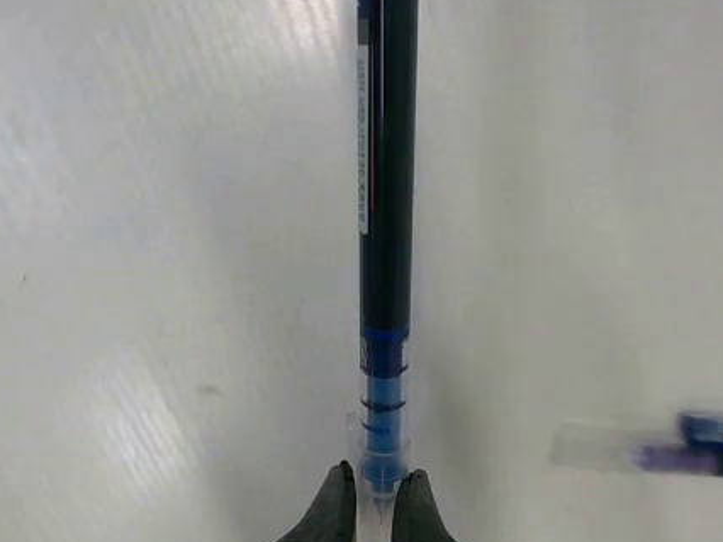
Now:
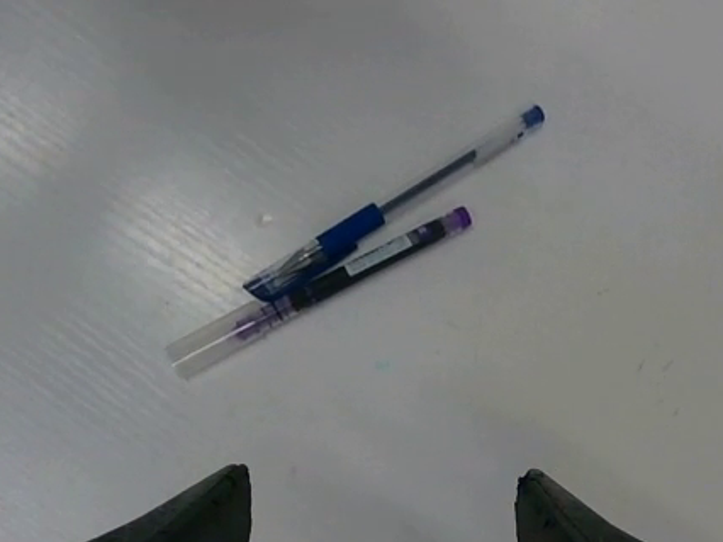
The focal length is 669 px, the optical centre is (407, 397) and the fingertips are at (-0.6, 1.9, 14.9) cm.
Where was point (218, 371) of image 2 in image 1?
[584, 473]
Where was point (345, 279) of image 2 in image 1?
out of view
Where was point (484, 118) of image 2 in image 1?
out of view
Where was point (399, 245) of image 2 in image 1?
out of view
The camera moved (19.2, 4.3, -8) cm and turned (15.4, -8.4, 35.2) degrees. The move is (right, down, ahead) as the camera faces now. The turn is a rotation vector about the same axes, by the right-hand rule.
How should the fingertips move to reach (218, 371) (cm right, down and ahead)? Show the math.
Same point in image 1: (584, 473)
Lens distortion: small
Without the rotation = (584, 473) rotated by (-15.4, 8.4, -35.2) degrees = (769, 499)
Disparity in x = 769 - 218 = 551 px
Pixels from centre = 769 - 407 = 362 px
Depth = (focal length * move right - pixels from centre * move ahead) / disparity = (669 * 19.2 - 362 * (-8)) / 551 = (12844.8 - (-2896)) / 551 = 15740.8 / 551 = 28.6 cm
Right of the camera = (x - centre x) * depth / focal length = (218 - 407) * 28.6 / 669 = -8.1 cm
Down from the camera = (y - centre y) * depth / focal length = (371 - 397) * 28.6 / 669 = -1.1 cm
Offset = (right, down, depth) - fingertips = (-8.1, -1.1, 28.6) - (-0.6, 1.9, 14.9) = (-7.5, -3.0, 13.7) cm
Between the fingers? no
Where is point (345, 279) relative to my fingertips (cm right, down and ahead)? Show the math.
Same point in image 1: out of view, so can't triangulate
Depth by eye ~ 28.2 cm
Right of the camera = (x - centre x) * depth / focal length = (345 - 407) * 28.2 / 669 = -2.6 cm
Down from the camera = (y - centre y) * depth / focal length = (279 - 397) * 28.2 / 669 = -5.0 cm
Offset = (right, down, depth) - fingertips = (-2.6, -5.0, 28.2) - (-0.6, 1.9, 14.9) = (-2.0, -6.9, 13.3) cm
Between the fingers? no
